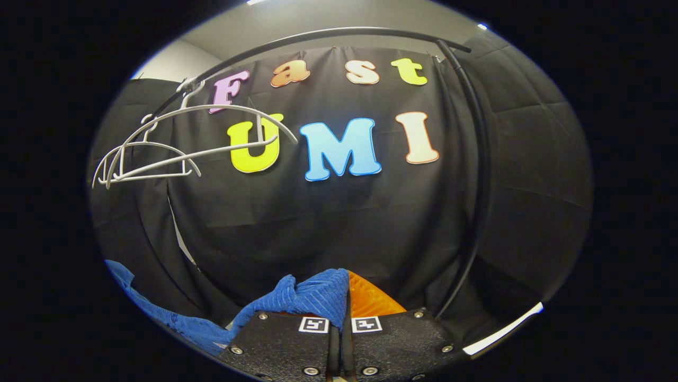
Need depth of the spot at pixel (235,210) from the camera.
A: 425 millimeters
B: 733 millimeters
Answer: B
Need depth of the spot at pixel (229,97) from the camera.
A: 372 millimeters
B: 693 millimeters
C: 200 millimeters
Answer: B
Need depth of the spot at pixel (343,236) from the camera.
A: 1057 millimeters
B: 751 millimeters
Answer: B
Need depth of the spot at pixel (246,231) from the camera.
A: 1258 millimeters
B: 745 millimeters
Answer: B
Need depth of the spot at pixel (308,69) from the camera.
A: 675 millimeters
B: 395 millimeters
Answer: A
